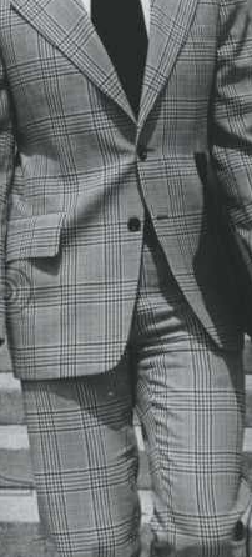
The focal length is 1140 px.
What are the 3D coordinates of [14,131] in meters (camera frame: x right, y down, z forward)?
(-0.26, -0.34, 2.66)

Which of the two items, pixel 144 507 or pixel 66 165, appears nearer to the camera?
pixel 66 165

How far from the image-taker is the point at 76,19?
255 centimetres

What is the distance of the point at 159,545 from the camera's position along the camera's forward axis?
8.40 ft

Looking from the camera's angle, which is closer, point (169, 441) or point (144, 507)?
point (169, 441)

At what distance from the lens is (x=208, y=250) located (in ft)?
8.65

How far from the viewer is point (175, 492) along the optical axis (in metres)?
2.51

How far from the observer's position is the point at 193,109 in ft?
8.66

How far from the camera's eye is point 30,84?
2.57 m

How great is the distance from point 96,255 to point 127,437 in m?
0.42

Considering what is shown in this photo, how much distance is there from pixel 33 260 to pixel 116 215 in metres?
0.21

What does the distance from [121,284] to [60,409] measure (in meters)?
0.31

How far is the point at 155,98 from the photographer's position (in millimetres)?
2547

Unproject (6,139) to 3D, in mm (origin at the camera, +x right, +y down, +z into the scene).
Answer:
(-274, -319, 2634)

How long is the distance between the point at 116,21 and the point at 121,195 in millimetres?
397

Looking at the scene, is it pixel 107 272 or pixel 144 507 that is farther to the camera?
pixel 144 507

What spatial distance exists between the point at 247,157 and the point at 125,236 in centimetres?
38

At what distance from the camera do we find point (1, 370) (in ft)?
16.6

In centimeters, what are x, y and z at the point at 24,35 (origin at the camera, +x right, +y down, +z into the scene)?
(-23, -54, 256)

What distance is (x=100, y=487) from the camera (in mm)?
2517

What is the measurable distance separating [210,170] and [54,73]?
418 mm
